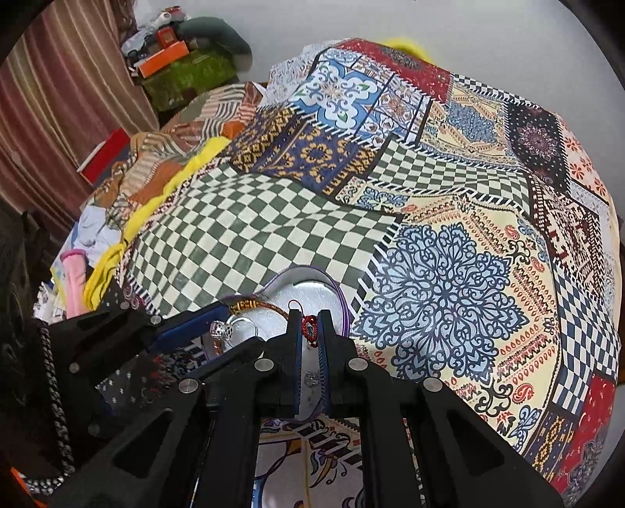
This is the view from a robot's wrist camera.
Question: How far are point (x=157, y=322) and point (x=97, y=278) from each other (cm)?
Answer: My estimate is 48.5 cm.

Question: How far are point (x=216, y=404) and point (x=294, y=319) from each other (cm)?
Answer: My estimate is 5.6 cm.

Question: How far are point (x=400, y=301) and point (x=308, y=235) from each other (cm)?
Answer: My estimate is 9.4 cm.

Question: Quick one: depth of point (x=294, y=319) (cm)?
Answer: 11.0 cm.

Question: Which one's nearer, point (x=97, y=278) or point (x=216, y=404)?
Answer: Going with point (x=216, y=404).

